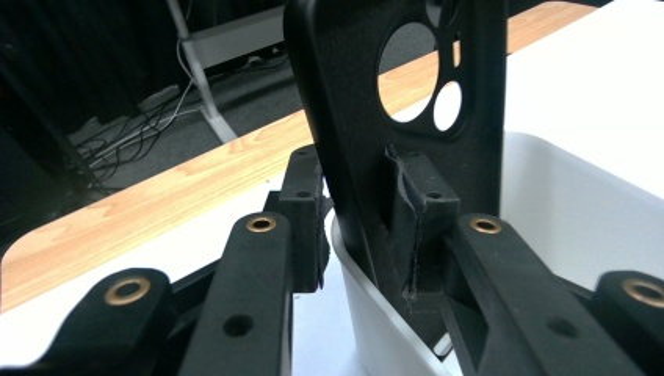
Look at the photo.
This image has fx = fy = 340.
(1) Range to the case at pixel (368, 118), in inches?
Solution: About 3.7 in
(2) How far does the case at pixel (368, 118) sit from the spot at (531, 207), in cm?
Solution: About 9.6 cm
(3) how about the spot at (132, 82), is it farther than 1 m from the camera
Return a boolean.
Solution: True
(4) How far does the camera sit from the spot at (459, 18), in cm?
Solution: About 10.7 cm
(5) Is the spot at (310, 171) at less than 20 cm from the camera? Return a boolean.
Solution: True
